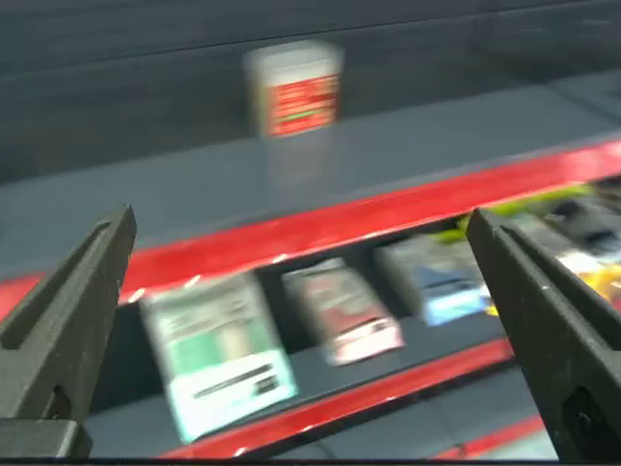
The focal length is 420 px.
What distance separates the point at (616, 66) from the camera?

approximately 667 millimetres

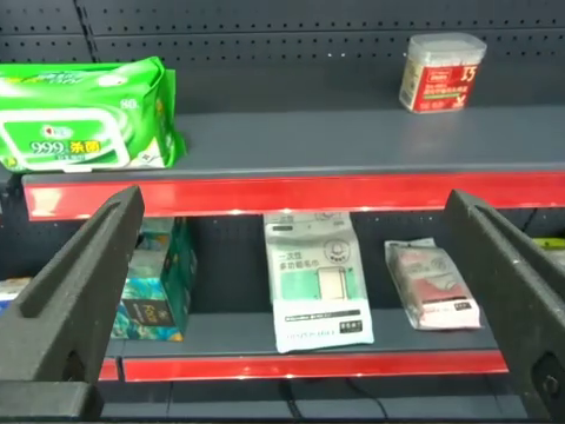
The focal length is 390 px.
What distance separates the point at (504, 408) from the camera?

approximately 998 millimetres

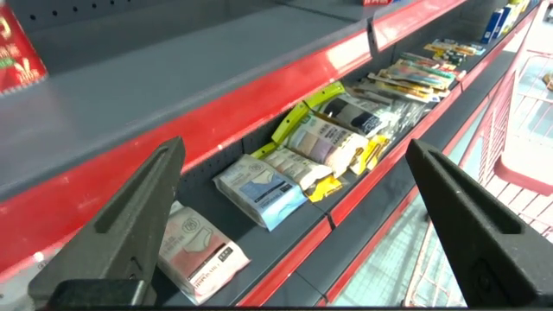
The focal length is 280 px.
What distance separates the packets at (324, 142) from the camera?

approximately 750 millimetres

